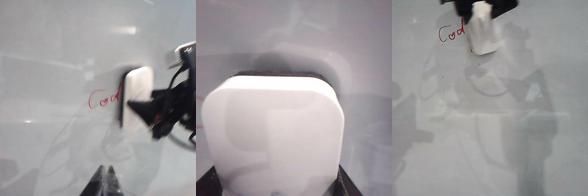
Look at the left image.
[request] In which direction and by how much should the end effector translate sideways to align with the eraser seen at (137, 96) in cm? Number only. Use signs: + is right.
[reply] +3.3
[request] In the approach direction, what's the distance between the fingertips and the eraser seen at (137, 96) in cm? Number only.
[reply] 24.8
